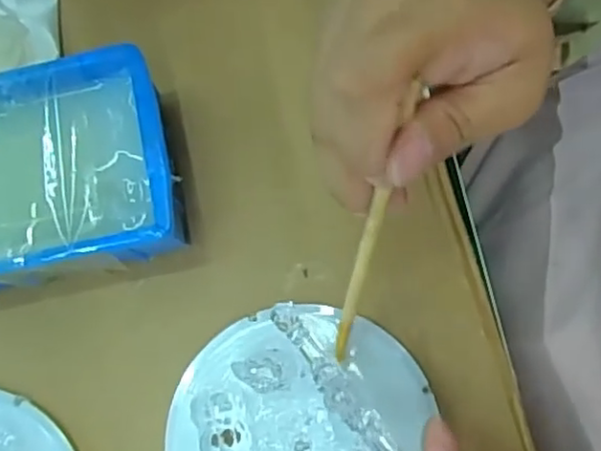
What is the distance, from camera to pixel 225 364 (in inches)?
12.25

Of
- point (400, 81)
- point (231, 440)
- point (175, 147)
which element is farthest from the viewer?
point (175, 147)

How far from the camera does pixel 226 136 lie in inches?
13.89

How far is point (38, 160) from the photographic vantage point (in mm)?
307

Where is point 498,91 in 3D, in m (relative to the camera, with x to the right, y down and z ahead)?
(0.062, -0.042, 0.205)

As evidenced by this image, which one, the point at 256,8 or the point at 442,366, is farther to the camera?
the point at 256,8

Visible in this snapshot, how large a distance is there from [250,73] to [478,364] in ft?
0.634

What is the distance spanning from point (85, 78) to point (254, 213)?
0.102m

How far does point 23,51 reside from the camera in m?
0.364

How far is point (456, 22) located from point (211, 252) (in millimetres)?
195

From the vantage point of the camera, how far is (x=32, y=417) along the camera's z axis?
1.060ft

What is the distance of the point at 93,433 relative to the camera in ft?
1.063

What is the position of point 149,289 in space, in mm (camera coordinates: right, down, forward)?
(-78, 34, 339)

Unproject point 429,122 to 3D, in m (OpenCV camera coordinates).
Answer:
(0.039, -0.031, 0.198)

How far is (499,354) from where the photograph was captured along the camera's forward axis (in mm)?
310

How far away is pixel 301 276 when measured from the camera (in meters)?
0.331

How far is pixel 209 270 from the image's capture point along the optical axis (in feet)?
1.111

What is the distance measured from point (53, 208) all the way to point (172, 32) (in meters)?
0.126

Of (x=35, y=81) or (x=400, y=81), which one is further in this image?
(x=35, y=81)

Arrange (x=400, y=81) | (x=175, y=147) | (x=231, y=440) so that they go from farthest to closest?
1. (x=175, y=147)
2. (x=231, y=440)
3. (x=400, y=81)

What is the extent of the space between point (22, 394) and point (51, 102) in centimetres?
14.5

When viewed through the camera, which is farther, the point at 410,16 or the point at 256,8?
the point at 256,8

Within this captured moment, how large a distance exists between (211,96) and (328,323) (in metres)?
0.139
